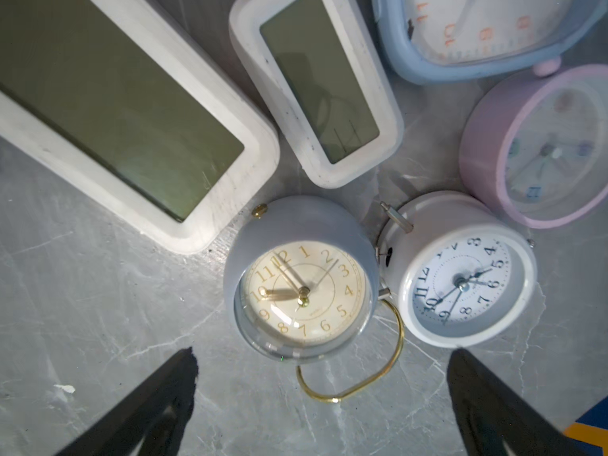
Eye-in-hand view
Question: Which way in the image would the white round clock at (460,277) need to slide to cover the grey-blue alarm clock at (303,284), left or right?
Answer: Left

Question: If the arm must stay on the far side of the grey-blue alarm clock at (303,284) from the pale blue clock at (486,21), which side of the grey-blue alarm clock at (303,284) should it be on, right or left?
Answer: Left

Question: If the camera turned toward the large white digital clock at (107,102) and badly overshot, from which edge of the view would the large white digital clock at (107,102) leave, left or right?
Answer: Right

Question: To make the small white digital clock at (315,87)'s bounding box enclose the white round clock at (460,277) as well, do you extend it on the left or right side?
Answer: Right

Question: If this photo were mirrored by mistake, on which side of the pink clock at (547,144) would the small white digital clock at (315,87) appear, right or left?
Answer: Right

